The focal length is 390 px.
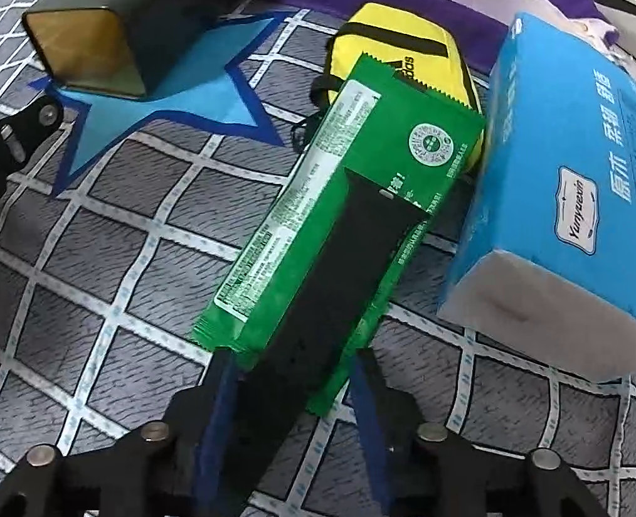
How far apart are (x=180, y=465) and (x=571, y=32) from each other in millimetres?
335

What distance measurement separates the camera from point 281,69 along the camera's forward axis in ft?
0.617

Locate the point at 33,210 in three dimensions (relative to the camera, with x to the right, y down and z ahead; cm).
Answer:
(-13.2, -2.3, 14.3)

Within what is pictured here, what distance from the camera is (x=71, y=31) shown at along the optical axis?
5.43 inches

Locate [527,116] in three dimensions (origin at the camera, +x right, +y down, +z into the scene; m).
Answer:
(0.074, -0.049, 0.115)

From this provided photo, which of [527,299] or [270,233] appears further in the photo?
[270,233]

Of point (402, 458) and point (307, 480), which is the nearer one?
point (402, 458)

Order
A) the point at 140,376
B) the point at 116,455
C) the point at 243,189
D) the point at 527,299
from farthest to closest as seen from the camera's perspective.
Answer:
the point at 243,189, the point at 140,376, the point at 527,299, the point at 116,455

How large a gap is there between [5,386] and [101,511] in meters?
0.110

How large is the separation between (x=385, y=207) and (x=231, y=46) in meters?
0.145

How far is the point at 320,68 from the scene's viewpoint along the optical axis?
19.2 centimetres

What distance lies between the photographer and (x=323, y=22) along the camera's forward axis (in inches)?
8.24

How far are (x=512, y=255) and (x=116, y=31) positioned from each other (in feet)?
0.592

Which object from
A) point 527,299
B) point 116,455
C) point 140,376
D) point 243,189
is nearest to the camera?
point 116,455

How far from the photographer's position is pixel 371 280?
128mm

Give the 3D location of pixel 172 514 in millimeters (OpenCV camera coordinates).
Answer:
(-29, 53, 63)

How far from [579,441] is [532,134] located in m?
0.120

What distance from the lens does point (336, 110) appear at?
0.439 ft

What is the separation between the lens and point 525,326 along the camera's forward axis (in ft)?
0.379

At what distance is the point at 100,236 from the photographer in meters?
0.141

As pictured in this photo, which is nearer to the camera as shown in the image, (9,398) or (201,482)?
(201,482)

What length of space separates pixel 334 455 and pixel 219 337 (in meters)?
0.057

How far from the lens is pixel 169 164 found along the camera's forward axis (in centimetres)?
15.8
